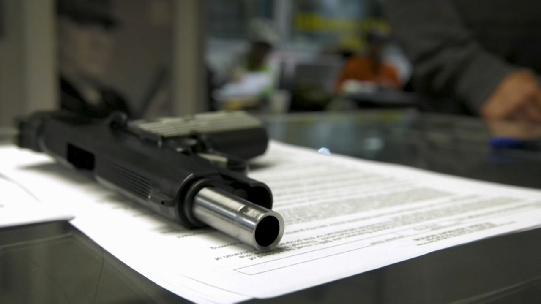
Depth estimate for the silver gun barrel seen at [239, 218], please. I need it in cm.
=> About 34.7 centimeters.
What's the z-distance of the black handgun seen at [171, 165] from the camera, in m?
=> About 0.357 meters.
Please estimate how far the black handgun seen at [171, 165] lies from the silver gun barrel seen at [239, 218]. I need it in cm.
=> About 4.1 centimeters.
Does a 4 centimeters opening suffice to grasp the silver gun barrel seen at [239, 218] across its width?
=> Yes.
